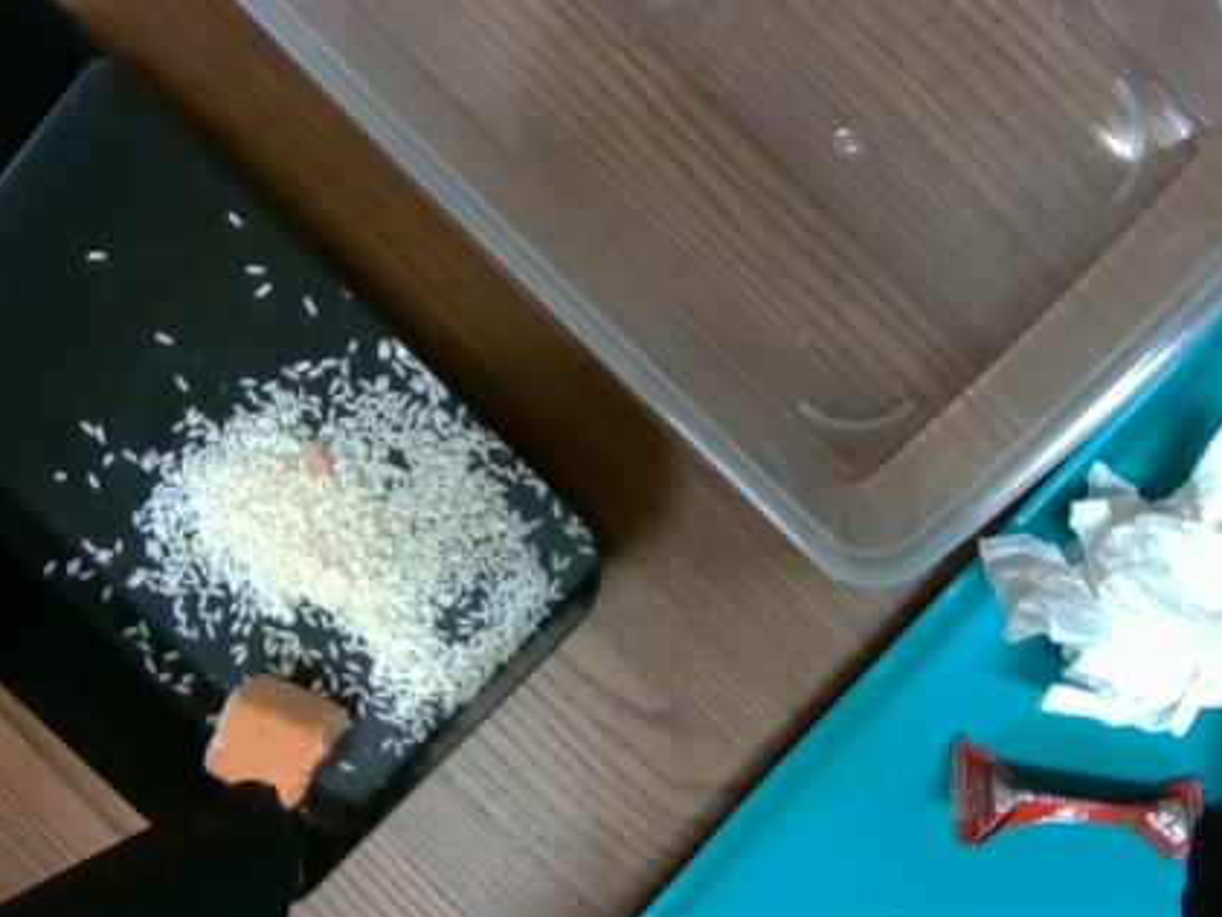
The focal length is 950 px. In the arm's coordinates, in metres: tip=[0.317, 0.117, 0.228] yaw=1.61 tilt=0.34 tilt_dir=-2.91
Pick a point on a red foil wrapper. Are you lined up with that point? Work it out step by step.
Red foil wrapper: pixel (994, 805)
Spot straight below the gripper: (784, 514)
Error right in the image ≈ 0.070 m
Error up in the image ≈ -0.091 m
Image right, in the arm's axes = (cos(yaw), sin(yaw)) = (cos(1.61), sin(1.61)) = (-0.039, 0.999)
Image up, in the arm's axes = (-sin(yaw), cos(yaw)) = (-0.999, -0.039)
Move = error right × image right + error up × image up = 0.070 × (-0.039, 0.999) + (-0.091) × (-0.999, -0.039) = (0.088, 0.073) m
Goal = tip + move = (0.317, 0.117) + (0.088, 0.073) = (0.405, 0.190) m
Length of the move = √(0.088² + 0.073²) = 0.114 m
Lined up (within 0.02 m)? 0.114 ≥ 0.02, so no
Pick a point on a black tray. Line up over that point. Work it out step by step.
Black tray: pixel (15, 355)
Spot straight below the gripper: (784, 514)
Error right in the image ≈ -0.281 m
Error up in the image ≈ 0.052 m
Image right, in the arm's axes = (cos(yaw), sin(yaw)) = (cos(1.61), sin(1.61)) = (-0.039, 0.999)
Image up, in the arm's axes = (-sin(yaw), cos(yaw)) = (-0.999, -0.039)
Move = error right × image right + error up × image up = -0.281 × (-0.039, 0.999) + 0.052 × (-0.999, -0.039) = (-0.041, -0.283) m
Goal = tip + move = (0.317, 0.117) + (-0.041, -0.283) = (0.276, -0.166) m
Length of the move = √((-0.041)² + (-0.283)²) = 0.286 m
Already lined up (within 0.02 m)? 0.286 ≥ 0.02, so no
